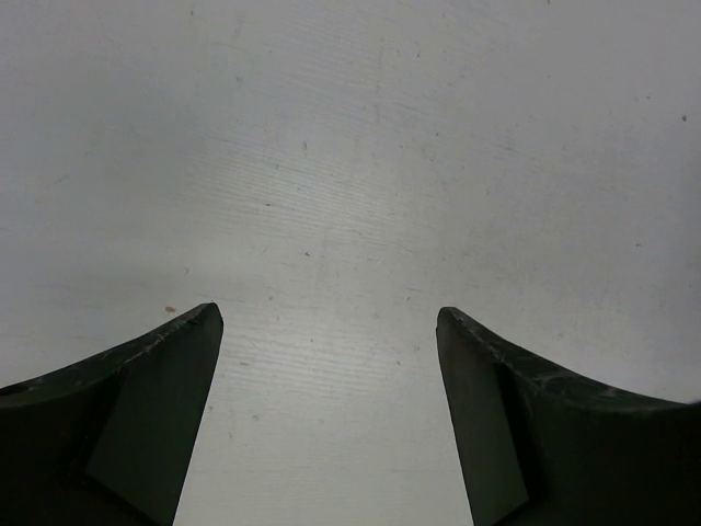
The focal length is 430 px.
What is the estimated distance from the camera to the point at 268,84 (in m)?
0.306

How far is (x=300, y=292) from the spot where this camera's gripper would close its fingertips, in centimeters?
18.3

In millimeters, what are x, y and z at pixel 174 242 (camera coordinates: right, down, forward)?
(-116, -17, 298)

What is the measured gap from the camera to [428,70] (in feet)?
1.128

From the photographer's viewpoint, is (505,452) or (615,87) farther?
(615,87)

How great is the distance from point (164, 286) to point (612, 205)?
1.372 ft

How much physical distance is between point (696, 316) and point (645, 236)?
0.421 feet

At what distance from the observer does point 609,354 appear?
443 mm

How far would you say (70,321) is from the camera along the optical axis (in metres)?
0.283

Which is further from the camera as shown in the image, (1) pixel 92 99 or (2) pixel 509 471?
(1) pixel 92 99

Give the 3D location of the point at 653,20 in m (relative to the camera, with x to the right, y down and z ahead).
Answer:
(0.302, -0.239, 0.413)

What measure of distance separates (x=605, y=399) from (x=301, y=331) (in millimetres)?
277

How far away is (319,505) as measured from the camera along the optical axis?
35.6cm

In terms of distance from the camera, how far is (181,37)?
28.4 centimetres

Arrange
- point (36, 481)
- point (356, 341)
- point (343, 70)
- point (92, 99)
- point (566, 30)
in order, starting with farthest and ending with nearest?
point (566, 30), point (356, 341), point (343, 70), point (92, 99), point (36, 481)

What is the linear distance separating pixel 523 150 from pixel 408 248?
0.463ft

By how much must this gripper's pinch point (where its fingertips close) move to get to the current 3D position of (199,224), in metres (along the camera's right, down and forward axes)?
(-0.095, -0.047, 0.152)

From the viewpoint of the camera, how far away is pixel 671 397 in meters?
0.483

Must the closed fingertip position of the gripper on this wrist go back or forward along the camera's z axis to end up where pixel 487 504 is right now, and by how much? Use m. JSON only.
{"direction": "back", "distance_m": 0.051}

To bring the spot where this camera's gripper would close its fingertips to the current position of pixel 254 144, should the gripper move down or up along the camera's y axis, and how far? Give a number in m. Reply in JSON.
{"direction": "up", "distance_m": 0.105}

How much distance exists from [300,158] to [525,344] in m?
0.270

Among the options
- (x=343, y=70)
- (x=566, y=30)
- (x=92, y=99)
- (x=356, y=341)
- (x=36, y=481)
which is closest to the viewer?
(x=36, y=481)

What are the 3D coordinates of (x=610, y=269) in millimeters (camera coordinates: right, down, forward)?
(272, 2, 431)

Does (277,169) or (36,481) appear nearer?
(36,481)

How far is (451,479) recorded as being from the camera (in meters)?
0.397

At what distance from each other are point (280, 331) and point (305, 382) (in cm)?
4.7

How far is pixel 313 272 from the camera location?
33.2 centimetres
